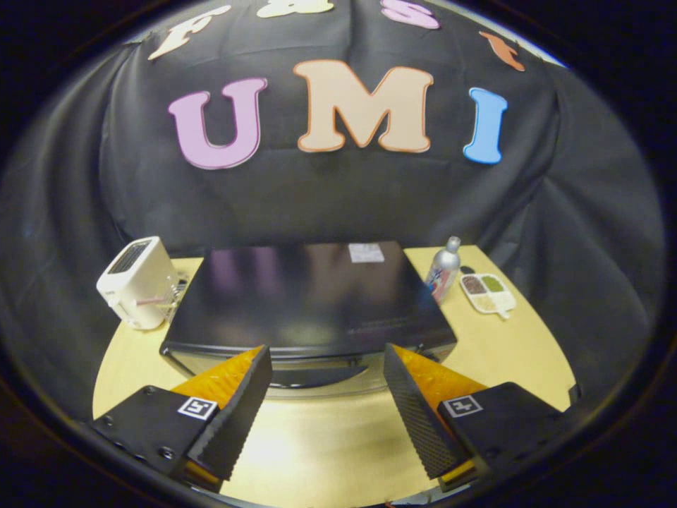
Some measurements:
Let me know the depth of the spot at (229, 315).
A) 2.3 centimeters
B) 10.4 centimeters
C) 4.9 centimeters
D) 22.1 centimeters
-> D
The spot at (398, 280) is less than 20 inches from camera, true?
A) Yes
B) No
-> A
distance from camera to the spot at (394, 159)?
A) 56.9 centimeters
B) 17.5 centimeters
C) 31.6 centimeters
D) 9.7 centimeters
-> A
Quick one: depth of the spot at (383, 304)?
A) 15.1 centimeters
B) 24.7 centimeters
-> B
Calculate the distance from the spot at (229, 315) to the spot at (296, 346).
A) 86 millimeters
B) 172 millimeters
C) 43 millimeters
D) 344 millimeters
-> A
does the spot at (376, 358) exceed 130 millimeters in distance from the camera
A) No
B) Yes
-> B
